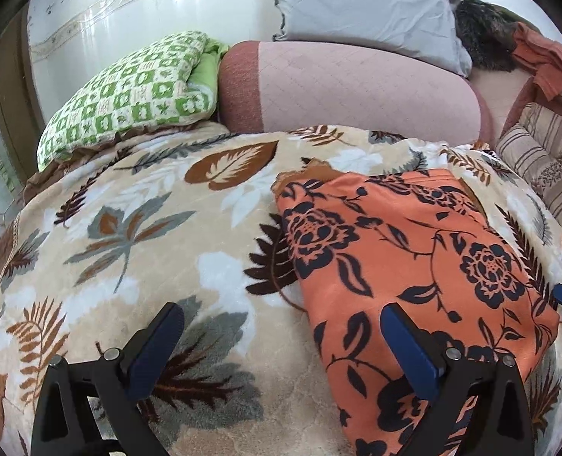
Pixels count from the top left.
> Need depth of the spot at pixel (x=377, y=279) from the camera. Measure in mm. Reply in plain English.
The z-distance from the camera to the spot at pixel (x=377, y=279) is 135 mm.
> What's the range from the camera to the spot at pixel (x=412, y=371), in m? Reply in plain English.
Measured from the camera, the spot at pixel (x=412, y=371) is 0.07 m away.
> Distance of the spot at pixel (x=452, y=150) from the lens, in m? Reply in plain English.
The camera sees the spot at pixel (x=452, y=150) at a depth of 0.40 m.
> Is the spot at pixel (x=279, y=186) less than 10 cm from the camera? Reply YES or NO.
NO
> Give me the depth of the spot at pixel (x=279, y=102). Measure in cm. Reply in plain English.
Relative to the camera, the spot at pixel (x=279, y=102) sits at a depth of 43 cm.
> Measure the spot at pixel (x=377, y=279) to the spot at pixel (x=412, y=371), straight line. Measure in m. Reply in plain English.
Straight-line distance, the spot at pixel (x=377, y=279) to the spot at pixel (x=412, y=371): 0.07 m.
